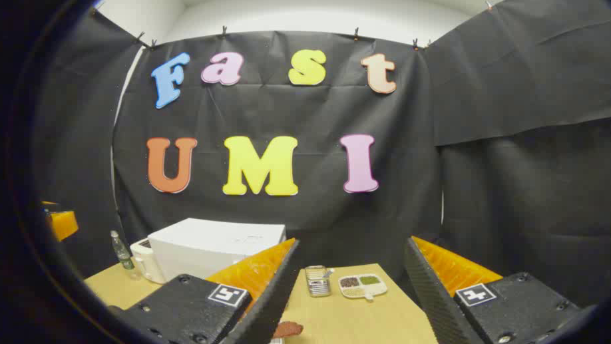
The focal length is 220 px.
Q1. Work out how far the metal tin at pixel (x=317, y=279) is from the surface at (x=413, y=22). Measure in centimeters.
A1. 195.3 cm

Q2. What's the distance to the surface at (x=308, y=66) from the camera position in centimeters?
A2. 102.1 cm

Q3. Kindly provide the distance between the surface at (x=206, y=32) and the surface at (x=474, y=208). Measure in centimeters.
A3. 191.1 cm

